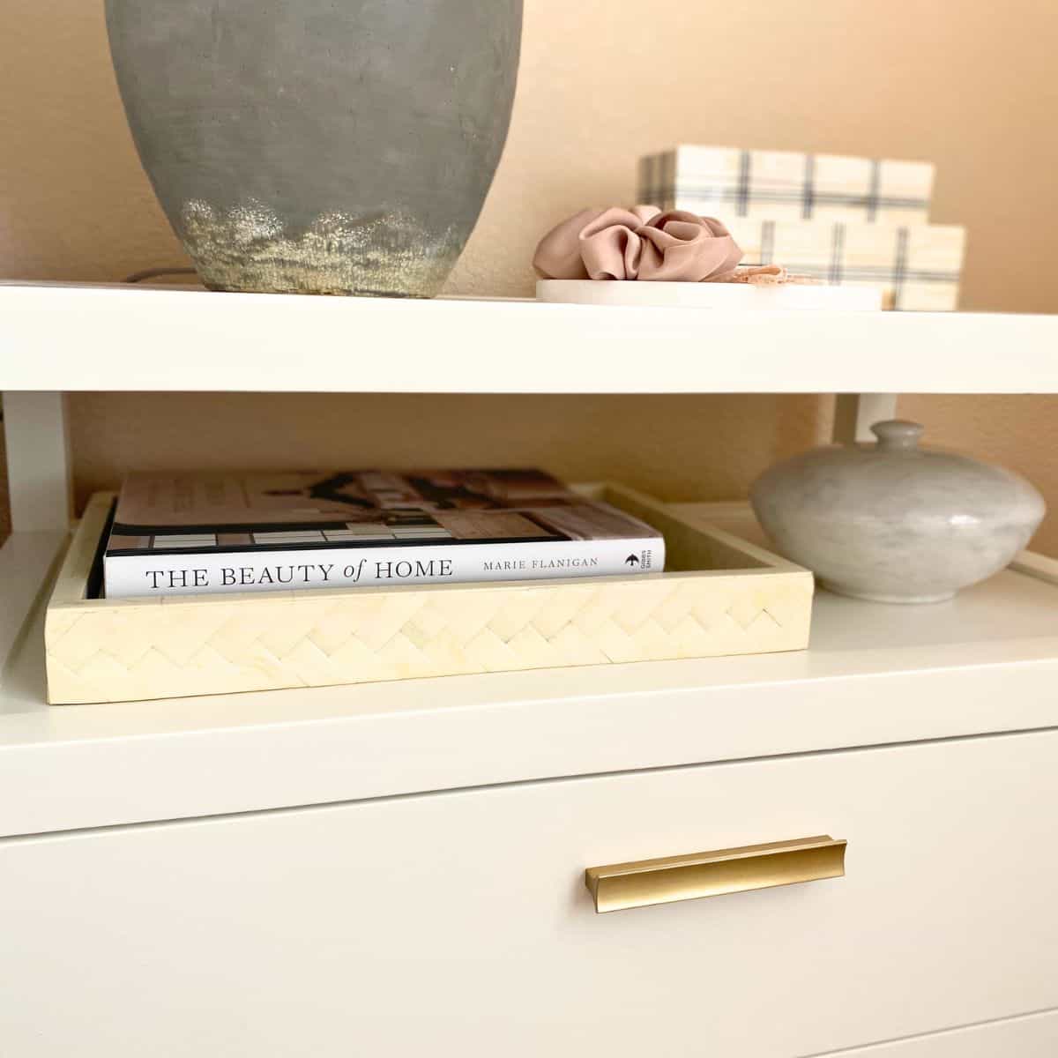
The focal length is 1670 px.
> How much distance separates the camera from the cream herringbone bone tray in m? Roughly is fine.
0.80 metres
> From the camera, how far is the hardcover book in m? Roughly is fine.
0.87 metres
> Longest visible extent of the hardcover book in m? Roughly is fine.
0.28 metres
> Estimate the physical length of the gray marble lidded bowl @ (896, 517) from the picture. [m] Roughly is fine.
0.16 metres
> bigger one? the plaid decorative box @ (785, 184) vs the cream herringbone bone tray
The cream herringbone bone tray
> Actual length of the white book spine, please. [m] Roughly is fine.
0.28 metres
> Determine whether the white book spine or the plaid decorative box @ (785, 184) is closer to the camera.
The white book spine
